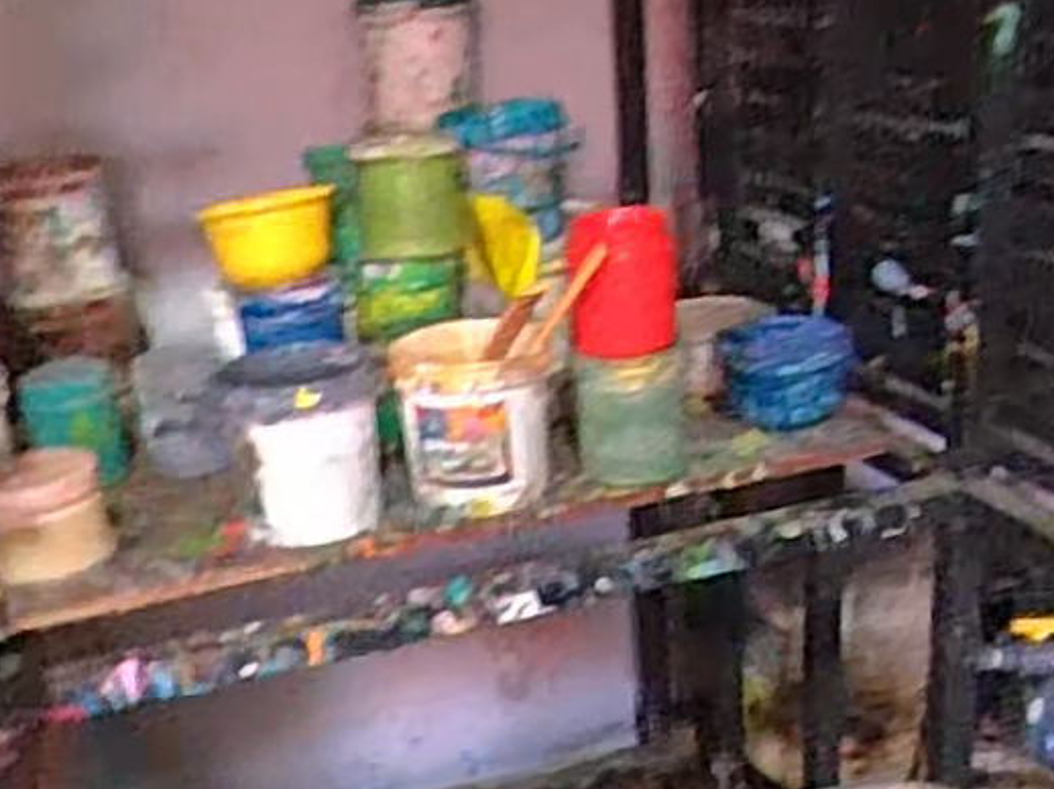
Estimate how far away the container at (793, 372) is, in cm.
110.0
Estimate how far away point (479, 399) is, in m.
0.957
